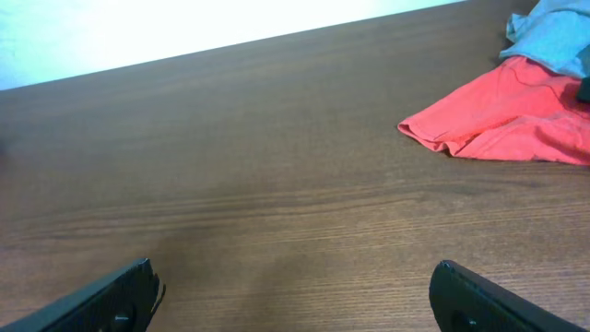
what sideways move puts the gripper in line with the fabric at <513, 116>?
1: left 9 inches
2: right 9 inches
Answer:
2
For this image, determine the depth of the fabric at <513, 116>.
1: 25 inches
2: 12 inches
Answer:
2
